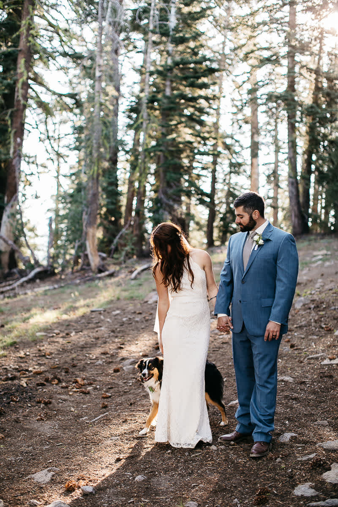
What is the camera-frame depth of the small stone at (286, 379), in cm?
575.8
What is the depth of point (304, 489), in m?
3.186
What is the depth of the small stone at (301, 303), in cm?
928.9
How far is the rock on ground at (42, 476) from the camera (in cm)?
381.8
